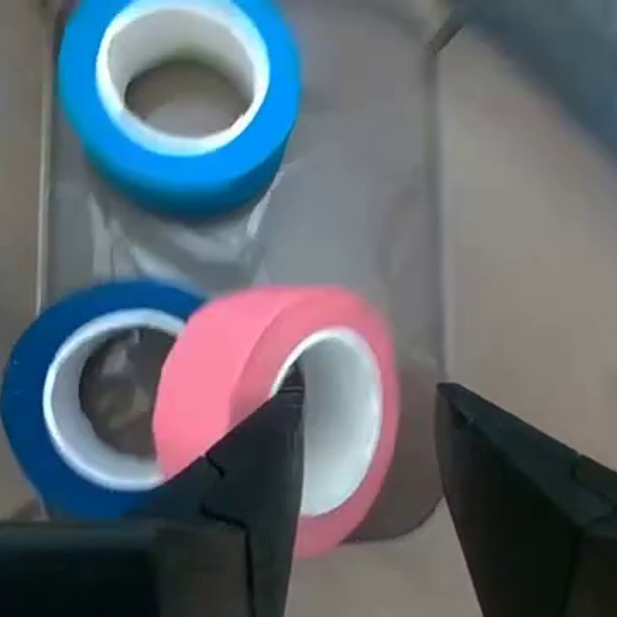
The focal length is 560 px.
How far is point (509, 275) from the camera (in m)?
0.18
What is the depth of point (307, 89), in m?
0.18
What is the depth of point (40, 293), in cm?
15.8
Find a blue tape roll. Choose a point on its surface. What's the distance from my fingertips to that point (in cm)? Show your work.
Where the fingertips would meet: pixel (368, 407), depth ≈ 10.9 cm
Blue tape roll: pixel (192, 177), depth ≈ 14.1 cm
Ahead = object depth - fingertip depth = 14.1 - 10.9 = 3.2 cm
Right of the fingertips ≈ -4.1 cm
Down from the fingertips ≈ -5.3 cm
Total distance = sqrt(ahead^2 + right^2 + down^2) = sqrt(3.2^2 + (-4.1)^2 + (-5.3)^2) = 7.4 cm
